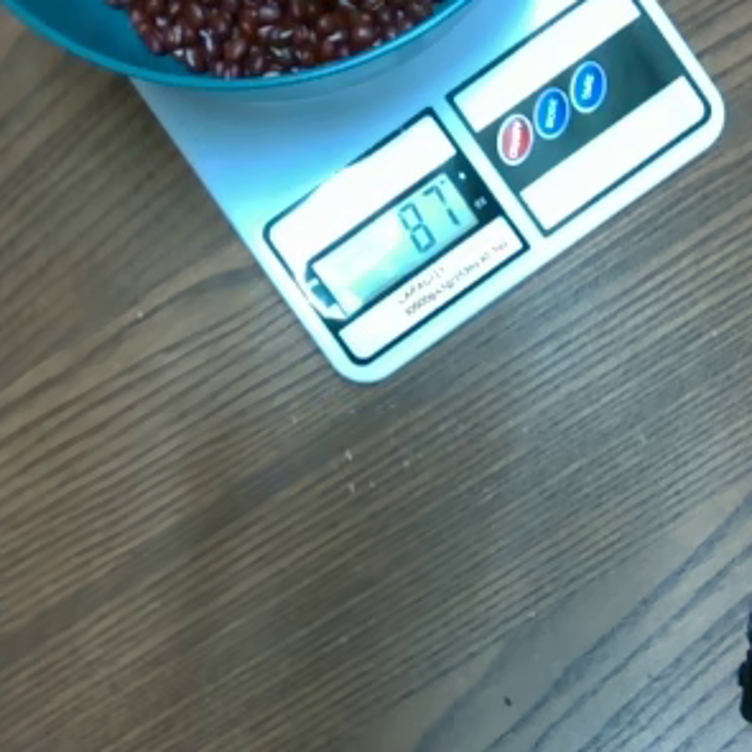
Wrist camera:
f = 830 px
Prompt: how wide would u say the display located at (432, 220) is
Response: About 2.1 centimeters across.

Prompt: Give an estimate of the overall length of the display located at (432, 220).
Response: I'd say 5.2 centimeters.

Prompt: Need depth of the display located at (432, 220) from the camera.
Response: Roughly 26.7 centimeters from the viewpoint.

